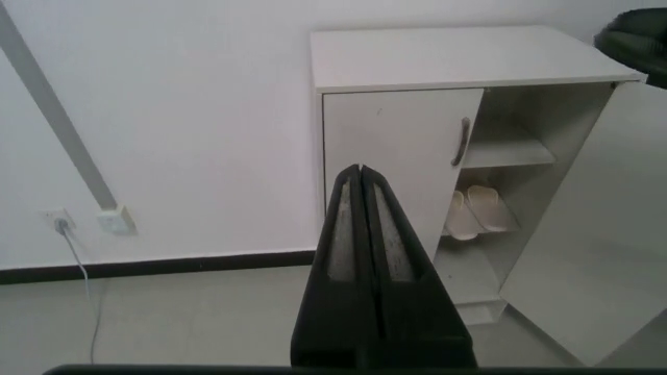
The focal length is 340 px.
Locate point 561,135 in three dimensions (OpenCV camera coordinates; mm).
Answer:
(433, -106, 639)

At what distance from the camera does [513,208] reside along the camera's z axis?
0.809m

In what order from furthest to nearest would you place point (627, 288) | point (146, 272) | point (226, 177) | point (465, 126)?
point (146, 272)
point (226, 177)
point (627, 288)
point (465, 126)

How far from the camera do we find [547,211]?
2.191 feet

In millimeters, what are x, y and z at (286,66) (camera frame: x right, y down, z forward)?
(-92, -254, 686)

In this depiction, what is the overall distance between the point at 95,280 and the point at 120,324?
0.195 metres

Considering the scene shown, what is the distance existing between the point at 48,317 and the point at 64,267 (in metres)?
0.141

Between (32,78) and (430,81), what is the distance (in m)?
0.739

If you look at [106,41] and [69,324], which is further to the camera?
[69,324]

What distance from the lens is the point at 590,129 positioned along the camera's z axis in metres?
0.565

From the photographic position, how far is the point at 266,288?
3.382ft

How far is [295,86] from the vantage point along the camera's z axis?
0.714 meters

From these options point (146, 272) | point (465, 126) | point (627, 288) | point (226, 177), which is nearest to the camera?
point (465, 126)

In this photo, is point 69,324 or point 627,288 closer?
point 627,288

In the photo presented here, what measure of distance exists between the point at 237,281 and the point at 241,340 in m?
0.185

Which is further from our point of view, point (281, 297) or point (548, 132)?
point (281, 297)

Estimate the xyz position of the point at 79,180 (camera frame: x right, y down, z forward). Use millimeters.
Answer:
(-609, -28, 820)

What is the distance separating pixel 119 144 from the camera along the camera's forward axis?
767mm

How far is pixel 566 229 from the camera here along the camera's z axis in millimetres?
652

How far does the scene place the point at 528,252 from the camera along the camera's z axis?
2.434ft

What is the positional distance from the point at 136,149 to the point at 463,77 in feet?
2.313

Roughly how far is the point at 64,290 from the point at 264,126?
83.9 cm

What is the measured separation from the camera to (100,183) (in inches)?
32.45
